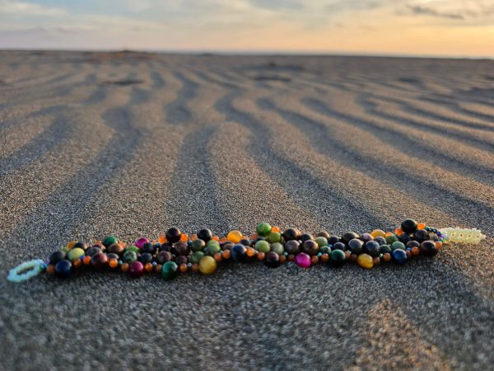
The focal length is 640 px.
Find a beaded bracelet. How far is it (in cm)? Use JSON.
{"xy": [248, 249], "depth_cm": 25.6}
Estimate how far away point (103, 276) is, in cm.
24.7
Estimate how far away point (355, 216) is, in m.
0.301
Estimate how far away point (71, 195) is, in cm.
31.1
